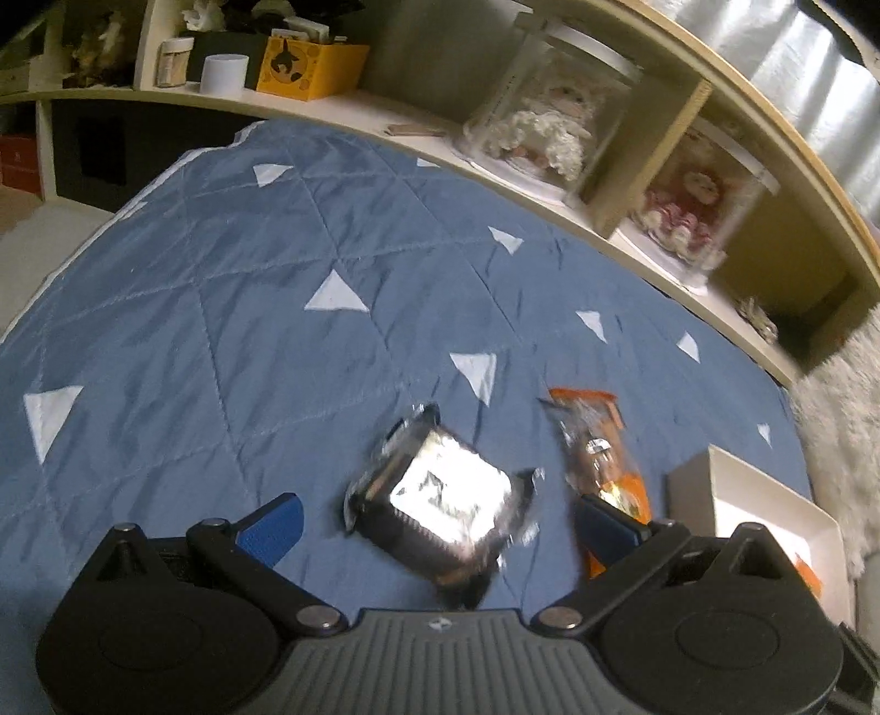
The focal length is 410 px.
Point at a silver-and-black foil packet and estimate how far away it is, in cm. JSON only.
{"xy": [440, 498], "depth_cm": 18.0}
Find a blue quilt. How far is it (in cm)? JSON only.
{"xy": [220, 308], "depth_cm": 20.8}
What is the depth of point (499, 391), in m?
0.262
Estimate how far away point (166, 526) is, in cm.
14.4
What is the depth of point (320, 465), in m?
0.192
